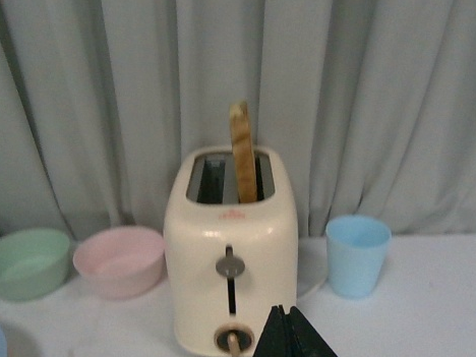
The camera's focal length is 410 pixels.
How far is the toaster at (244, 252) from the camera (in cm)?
37.9
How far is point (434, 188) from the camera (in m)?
0.560
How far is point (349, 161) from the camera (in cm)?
53.4
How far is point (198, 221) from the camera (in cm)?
35.9
